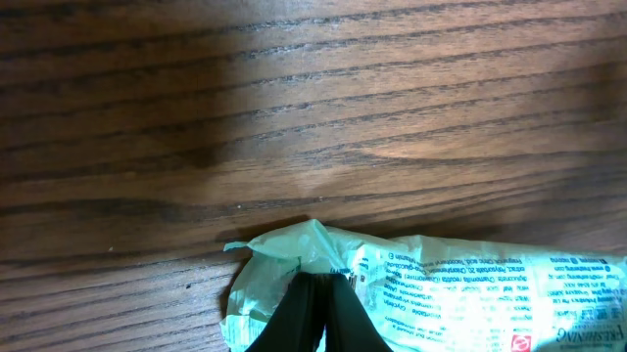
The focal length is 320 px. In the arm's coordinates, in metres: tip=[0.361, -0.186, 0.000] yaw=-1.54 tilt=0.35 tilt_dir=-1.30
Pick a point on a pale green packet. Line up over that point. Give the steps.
Pale green packet: at (458, 294)
Going straight down, the gripper lands at: (300, 267)
Error right in the picture ≈ 0.040 m
Error up in the picture ≈ 0.000 m
Picture right, in the arm's axes = (cos(yaw), sin(yaw)) = (cos(-1.54), sin(-1.54)) = (0.031, -1.000)
Picture up, in the arm's axes = (-sin(yaw), cos(yaw)) = (1.000, 0.031)
Move = error right · picture right + error up · picture up = 0.040 · (0.031, -1.000) + 0.000 · (1.000, 0.031) = (0.001, -0.040) m
Goal = tip + move = (0.361, -0.186) + (0.001, -0.040) = (0.362, -0.226) m
Length of the move = √(0.001² + (-0.040)²) = 0.040 m
Lined up before the move (within 0.02 m)? 0.040 ≥ 0.02, so no
